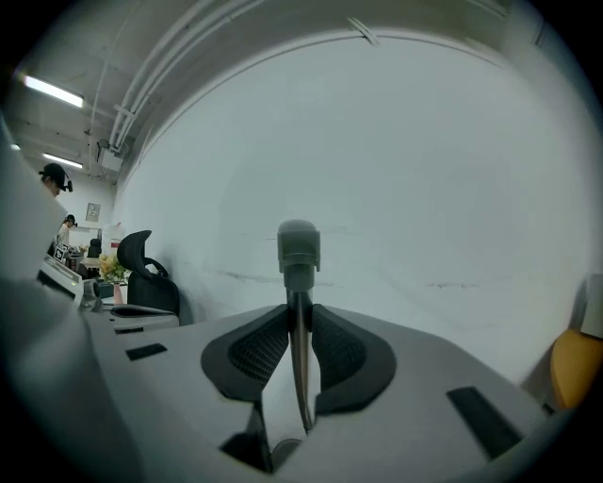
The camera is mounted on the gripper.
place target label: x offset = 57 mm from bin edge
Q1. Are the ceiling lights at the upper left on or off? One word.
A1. On

Q2. Could you estimate how far the spot at (x=299, y=325) is from the camera?
A2. approx. 10.0 centimetres

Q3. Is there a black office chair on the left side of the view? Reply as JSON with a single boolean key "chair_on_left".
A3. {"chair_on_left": true}

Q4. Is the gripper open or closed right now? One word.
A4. Closed

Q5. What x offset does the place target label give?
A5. The place target's x offset is 57 mm from the bin edge.

